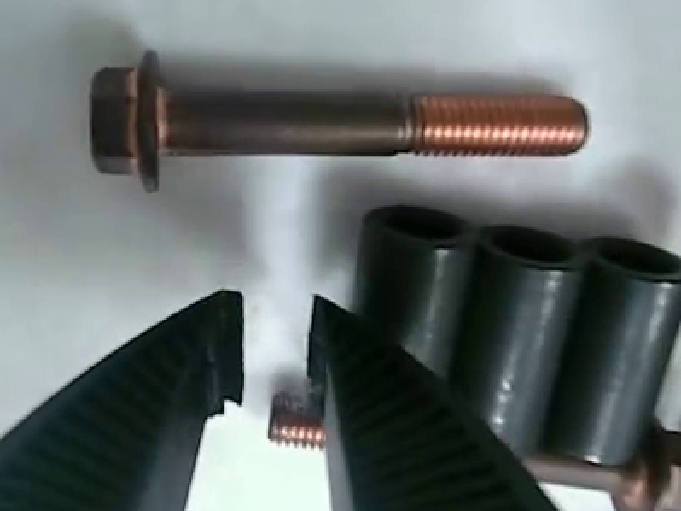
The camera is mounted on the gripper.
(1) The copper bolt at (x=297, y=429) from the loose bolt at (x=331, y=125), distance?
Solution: About 5.7 cm.
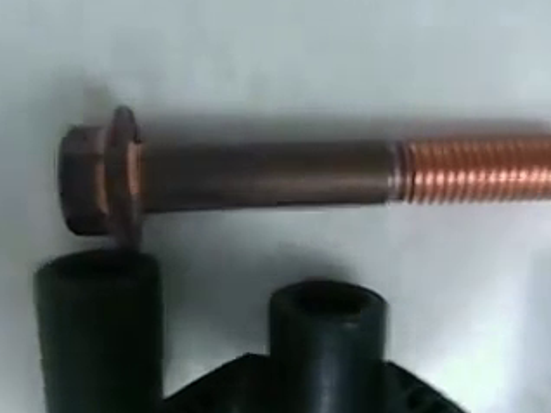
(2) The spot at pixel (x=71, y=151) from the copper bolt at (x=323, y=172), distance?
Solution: About 4.1 cm.
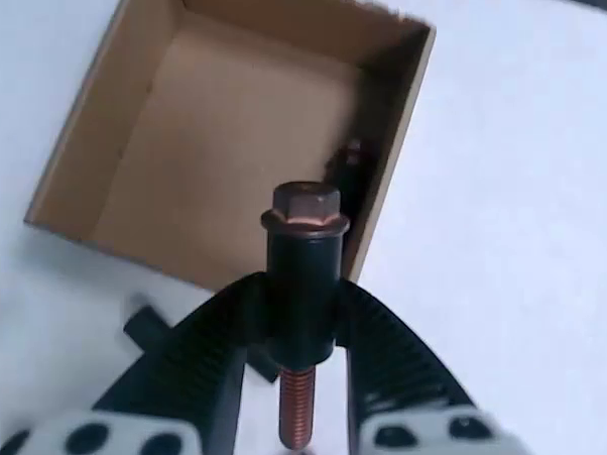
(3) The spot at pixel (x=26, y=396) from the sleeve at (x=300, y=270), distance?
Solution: About 20.0 cm.
